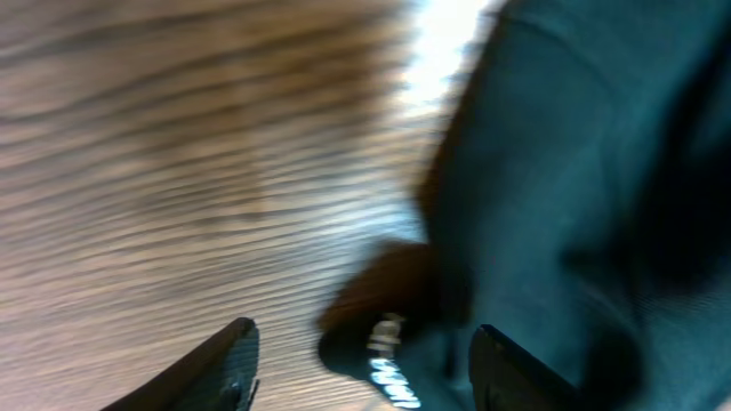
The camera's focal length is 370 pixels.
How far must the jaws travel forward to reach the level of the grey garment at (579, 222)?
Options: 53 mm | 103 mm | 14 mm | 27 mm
27 mm
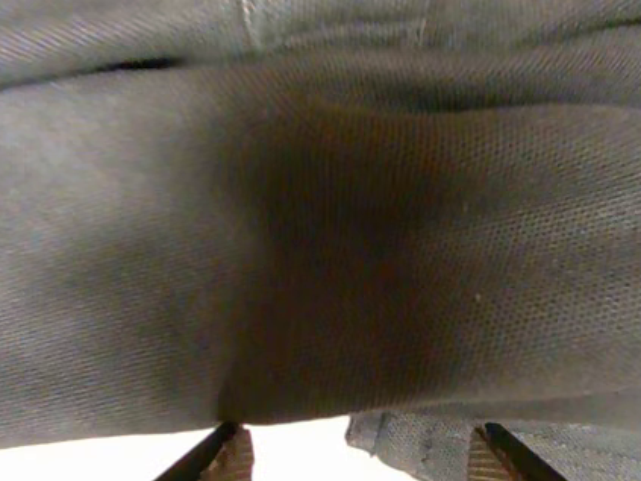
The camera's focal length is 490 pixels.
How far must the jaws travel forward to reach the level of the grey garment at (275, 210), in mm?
13 mm
